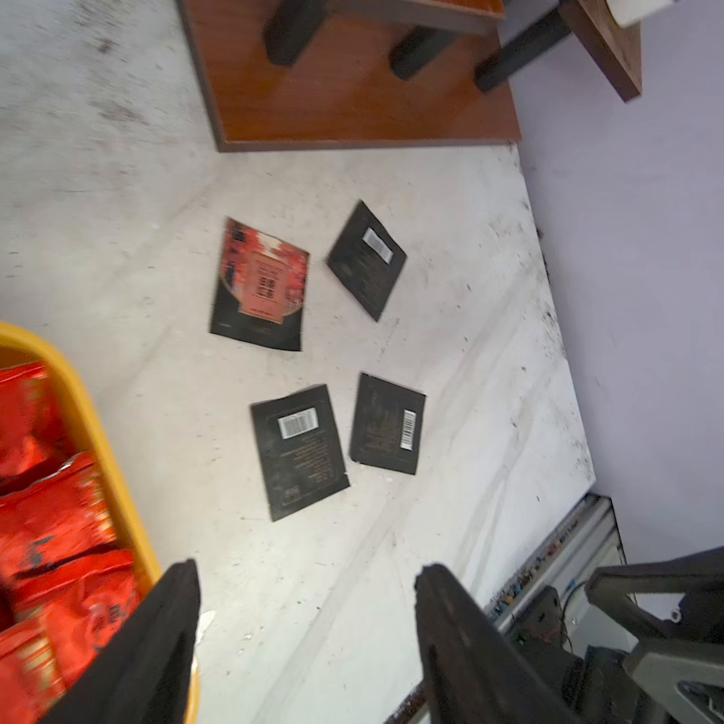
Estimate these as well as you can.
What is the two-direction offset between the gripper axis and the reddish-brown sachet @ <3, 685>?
Left by 13.9 cm; down by 11.7 cm.
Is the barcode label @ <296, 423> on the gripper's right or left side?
Left.
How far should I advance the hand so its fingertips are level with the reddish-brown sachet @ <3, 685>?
3.8 cm.
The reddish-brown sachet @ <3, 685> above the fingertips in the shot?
No.
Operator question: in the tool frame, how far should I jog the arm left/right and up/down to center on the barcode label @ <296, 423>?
Left by 1.4 cm; down by 11.5 cm.
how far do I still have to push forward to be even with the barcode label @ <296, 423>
22.1 cm.
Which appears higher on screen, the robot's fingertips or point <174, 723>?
The robot's fingertips.
